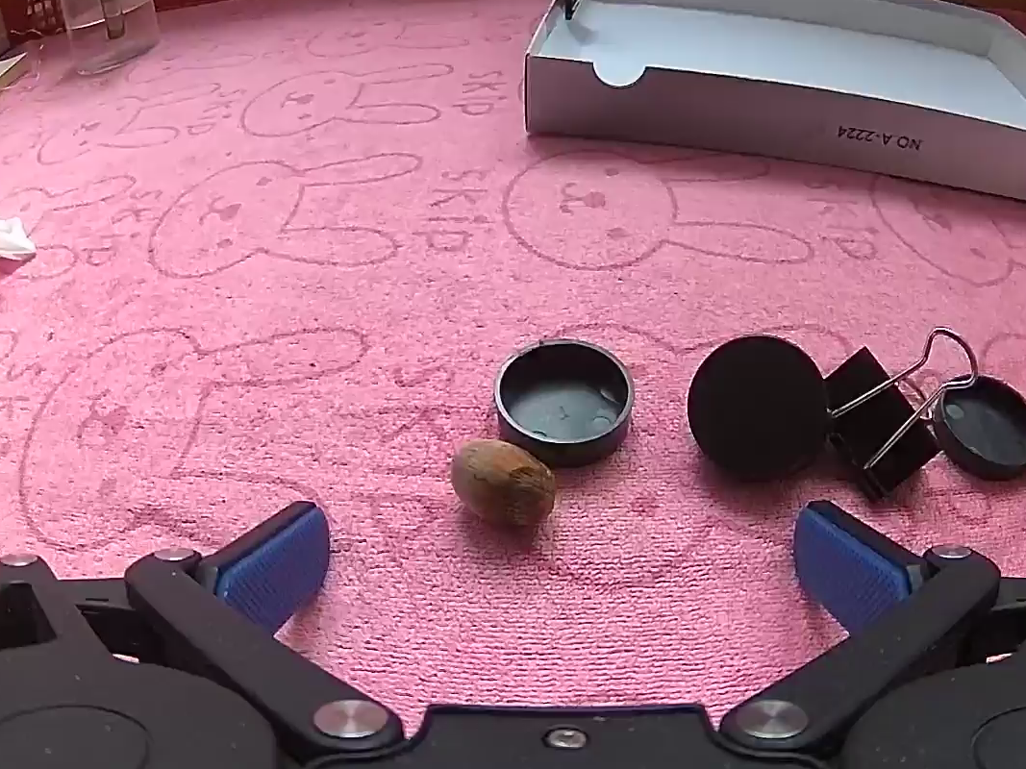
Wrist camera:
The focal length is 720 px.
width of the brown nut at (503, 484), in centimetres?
I'd estimate 2.4 cm.
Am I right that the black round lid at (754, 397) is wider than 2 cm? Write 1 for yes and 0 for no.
1
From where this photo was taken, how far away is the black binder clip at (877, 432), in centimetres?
Estimated at 16.3 cm.
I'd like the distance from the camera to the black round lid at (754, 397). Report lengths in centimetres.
Maybe 16.3 cm.
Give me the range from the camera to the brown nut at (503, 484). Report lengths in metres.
Roughly 0.149 m from the viewpoint.
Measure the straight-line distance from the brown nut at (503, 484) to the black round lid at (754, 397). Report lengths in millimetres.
It comes to 61 mm.
